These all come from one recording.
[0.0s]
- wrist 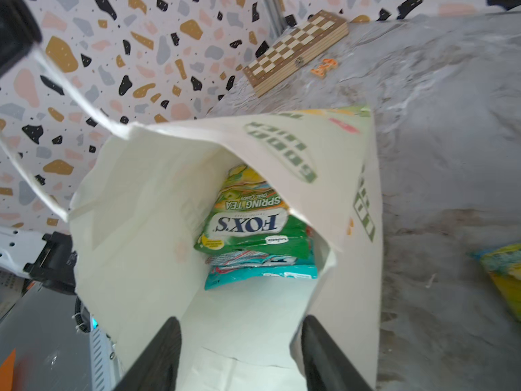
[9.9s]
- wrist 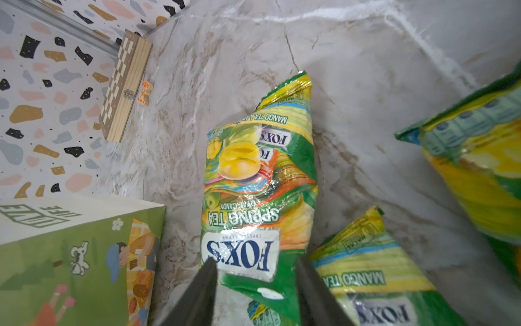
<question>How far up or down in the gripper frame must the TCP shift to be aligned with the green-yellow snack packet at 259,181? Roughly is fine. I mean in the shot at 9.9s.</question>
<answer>8 millimeters up.</answer>
